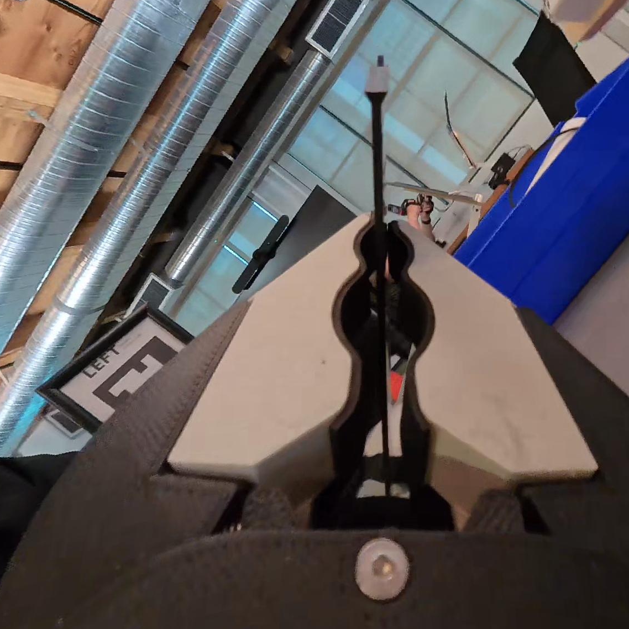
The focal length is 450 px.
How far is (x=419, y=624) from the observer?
48 mm

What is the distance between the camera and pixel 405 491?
0.233 meters

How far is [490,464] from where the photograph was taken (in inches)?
2.52

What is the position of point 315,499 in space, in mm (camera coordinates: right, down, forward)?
(6, 97, 256)

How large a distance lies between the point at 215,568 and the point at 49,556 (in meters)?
0.022

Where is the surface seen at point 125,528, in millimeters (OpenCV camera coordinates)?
(-22, 26, 65)

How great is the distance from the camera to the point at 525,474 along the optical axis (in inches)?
2.45

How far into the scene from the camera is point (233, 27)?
3132 millimetres

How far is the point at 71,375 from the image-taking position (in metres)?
0.914

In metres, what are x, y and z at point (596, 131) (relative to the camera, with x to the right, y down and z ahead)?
(0.261, -0.168, 0.353)

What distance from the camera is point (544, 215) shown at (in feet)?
1.248

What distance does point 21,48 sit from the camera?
9.434ft

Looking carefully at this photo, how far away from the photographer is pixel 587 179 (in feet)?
1.200
